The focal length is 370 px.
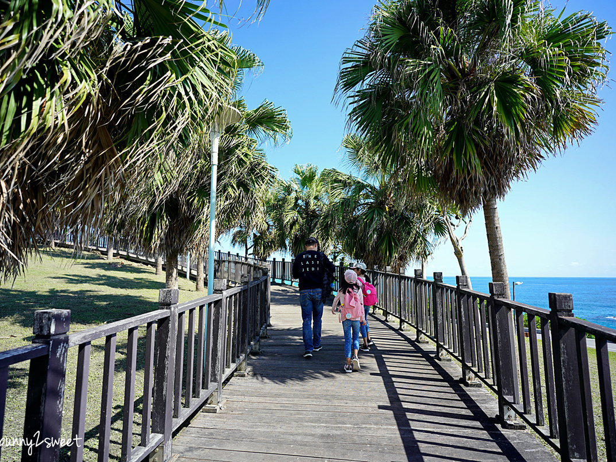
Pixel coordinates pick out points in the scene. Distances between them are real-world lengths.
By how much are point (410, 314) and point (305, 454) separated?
4614 mm

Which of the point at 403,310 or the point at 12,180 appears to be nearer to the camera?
the point at 12,180

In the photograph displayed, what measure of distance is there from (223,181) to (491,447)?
722 centimetres

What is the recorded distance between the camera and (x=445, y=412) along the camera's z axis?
3.70 metres

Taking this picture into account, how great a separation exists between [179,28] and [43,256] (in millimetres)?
21271

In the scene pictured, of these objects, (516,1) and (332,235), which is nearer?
(516,1)

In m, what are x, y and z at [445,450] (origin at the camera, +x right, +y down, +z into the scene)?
(1.12, 1.78, 2.93)

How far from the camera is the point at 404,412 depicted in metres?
3.71

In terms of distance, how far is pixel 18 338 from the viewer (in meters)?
6.39

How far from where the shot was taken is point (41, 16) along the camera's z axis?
219 cm

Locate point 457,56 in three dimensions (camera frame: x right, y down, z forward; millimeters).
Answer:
(2435, -2833, 5895)

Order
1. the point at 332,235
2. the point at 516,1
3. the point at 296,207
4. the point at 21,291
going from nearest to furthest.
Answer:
the point at 516,1
the point at 21,291
the point at 332,235
the point at 296,207

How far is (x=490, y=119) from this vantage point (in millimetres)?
5611

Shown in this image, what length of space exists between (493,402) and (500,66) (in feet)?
15.5

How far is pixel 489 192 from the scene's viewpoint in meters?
5.82

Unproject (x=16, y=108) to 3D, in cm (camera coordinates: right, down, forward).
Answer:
(-172, -72, 221)

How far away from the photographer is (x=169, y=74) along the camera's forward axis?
9.65ft

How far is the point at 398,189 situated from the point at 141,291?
9851mm

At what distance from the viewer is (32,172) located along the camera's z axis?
107 inches

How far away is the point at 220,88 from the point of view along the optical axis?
351 cm

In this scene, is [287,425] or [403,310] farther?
[403,310]

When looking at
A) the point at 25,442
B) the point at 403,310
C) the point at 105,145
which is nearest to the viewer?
the point at 25,442

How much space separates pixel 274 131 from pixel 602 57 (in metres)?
6.42
